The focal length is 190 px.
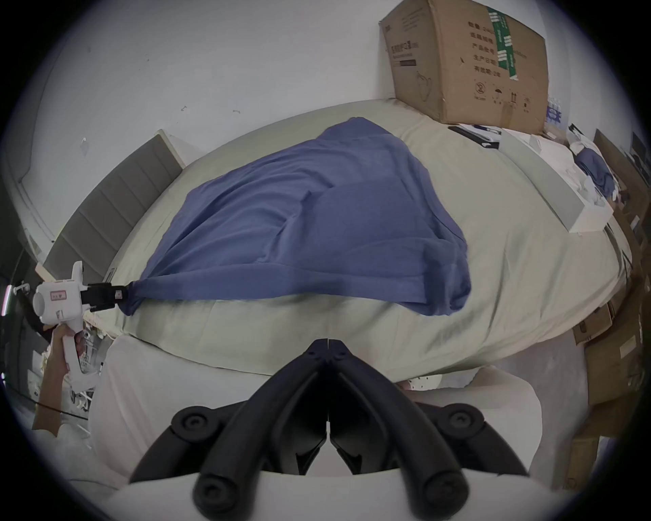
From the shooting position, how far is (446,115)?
0.414m

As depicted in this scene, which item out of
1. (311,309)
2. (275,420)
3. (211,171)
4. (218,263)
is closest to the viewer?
(275,420)

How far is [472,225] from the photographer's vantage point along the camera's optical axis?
0.202 m

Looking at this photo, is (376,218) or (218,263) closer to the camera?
(376,218)

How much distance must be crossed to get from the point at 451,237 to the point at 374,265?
0.100 m

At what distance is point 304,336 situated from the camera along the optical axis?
0.177 m

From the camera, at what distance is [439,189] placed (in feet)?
0.834

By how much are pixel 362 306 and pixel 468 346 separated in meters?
0.111

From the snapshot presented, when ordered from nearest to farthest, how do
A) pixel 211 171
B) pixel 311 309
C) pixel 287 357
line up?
pixel 287 357 → pixel 311 309 → pixel 211 171

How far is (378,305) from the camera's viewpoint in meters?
0.179

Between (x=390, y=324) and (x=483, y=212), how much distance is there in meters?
0.214

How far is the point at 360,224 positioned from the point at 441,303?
0.134 m

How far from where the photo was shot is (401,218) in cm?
22.9

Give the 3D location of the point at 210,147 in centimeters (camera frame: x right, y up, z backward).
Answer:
(-78.7, 78.1, -102.7)

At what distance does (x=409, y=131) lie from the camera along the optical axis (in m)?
0.406

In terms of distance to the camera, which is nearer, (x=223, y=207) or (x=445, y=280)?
(x=445, y=280)

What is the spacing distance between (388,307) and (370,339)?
1.38 inches

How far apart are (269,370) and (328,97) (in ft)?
3.992

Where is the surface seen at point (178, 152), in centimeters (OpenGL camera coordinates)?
(-108.4, 80.4, -100.5)

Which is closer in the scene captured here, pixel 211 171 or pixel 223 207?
pixel 223 207

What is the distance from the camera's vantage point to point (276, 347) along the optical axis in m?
0.177

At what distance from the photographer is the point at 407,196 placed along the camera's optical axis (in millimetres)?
250

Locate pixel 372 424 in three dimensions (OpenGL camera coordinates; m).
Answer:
(0.017, -0.057, -0.051)
